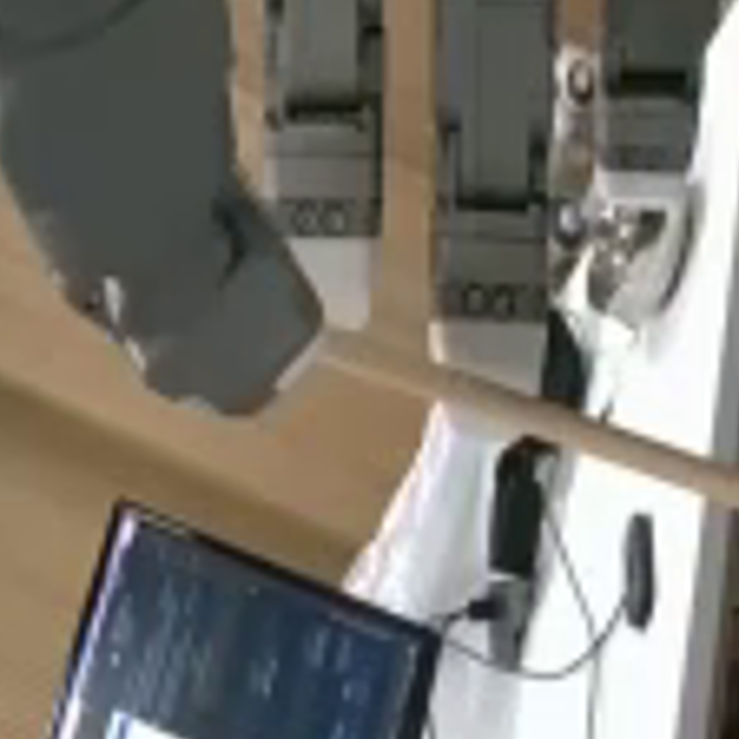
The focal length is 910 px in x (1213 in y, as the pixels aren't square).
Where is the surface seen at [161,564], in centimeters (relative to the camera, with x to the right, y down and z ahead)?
(-19.3, 13.6, 87.1)

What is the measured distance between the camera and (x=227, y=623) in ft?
2.804

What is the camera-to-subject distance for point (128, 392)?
2.456 metres

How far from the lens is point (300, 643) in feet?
2.771

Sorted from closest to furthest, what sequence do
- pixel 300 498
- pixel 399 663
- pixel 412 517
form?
1. pixel 399 663
2. pixel 412 517
3. pixel 300 498

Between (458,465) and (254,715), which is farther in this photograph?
(458,465)

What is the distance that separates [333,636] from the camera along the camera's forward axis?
0.842m

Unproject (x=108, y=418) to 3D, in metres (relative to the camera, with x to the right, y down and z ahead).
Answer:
(-0.682, 0.095, 2.444)

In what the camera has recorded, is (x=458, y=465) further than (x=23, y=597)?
No

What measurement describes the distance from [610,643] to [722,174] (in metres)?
0.263

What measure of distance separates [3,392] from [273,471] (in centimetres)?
79.5

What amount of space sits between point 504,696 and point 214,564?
29.1 centimetres

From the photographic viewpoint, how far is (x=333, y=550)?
250.5cm

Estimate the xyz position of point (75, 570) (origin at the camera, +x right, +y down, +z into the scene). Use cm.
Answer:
(-78.7, 40.5, 252.5)

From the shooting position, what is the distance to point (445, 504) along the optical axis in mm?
941

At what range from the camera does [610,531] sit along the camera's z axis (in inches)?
27.14

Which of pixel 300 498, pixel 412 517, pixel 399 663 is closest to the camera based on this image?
pixel 399 663

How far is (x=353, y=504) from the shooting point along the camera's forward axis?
242.1cm

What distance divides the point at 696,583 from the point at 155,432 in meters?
2.063

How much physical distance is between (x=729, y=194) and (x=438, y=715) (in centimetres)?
57.6

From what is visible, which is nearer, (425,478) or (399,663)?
(399,663)

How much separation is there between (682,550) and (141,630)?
0.517m

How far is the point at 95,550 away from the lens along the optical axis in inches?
99.83
